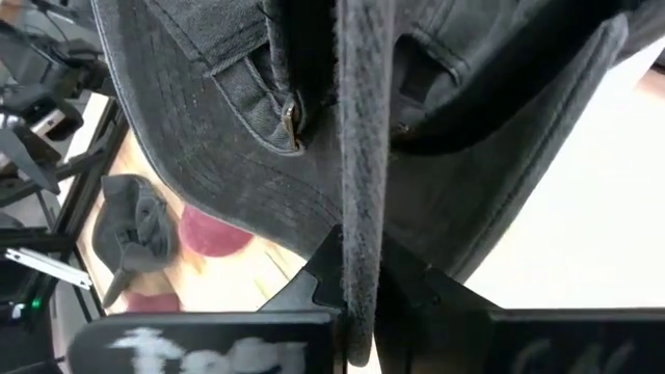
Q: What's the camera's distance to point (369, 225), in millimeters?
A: 62 mm
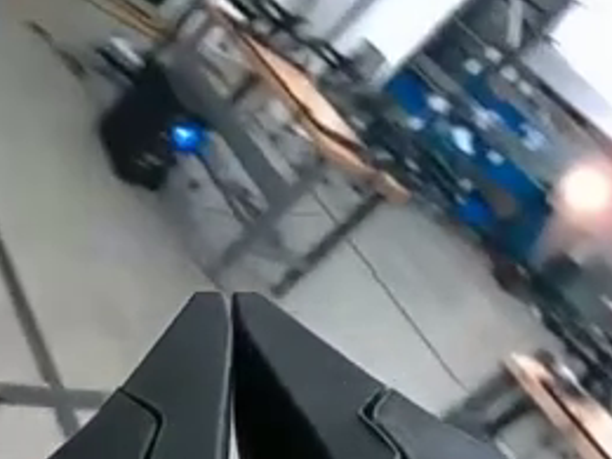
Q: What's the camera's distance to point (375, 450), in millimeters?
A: 67 mm
